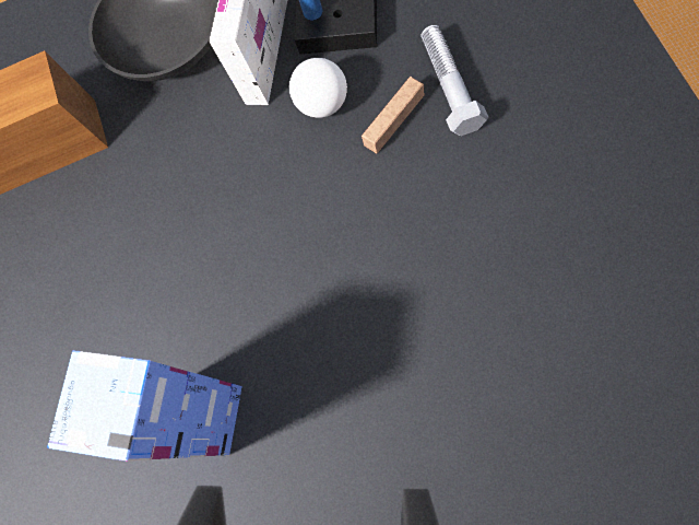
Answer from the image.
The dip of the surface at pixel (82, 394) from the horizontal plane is 0 deg.
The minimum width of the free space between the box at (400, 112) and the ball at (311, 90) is 1.1 inches.
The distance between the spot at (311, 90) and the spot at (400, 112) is 2.6 inches.
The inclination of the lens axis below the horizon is 71 deg.
